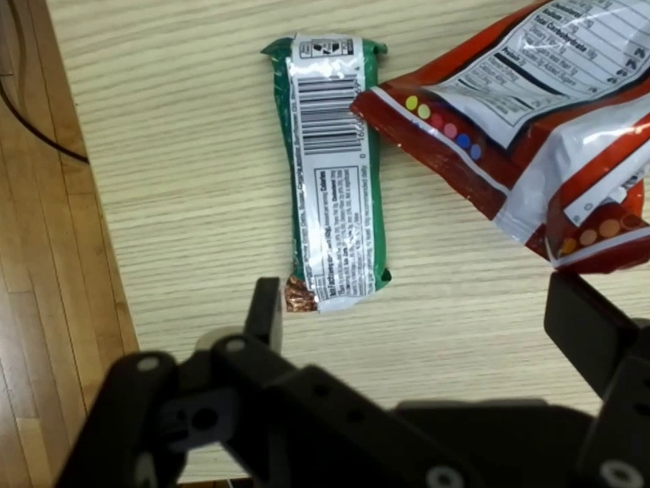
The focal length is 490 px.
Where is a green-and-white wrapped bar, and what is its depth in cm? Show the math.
Pixel: (336, 183)
Edges: (324, 35), (329, 310)
Size in pixels = sqrt((329 - 324)**2 + (310 - 35)**2) = 275 px
True size ~ 12.6 cm
Distance = focal length * true size / size in pixels = 490 * 12.6 / 275 = 22.5 cm
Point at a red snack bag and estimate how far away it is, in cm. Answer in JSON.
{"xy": [533, 122], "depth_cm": 15.4}
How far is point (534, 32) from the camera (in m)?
0.186
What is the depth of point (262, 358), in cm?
10.6
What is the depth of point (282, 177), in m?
0.240
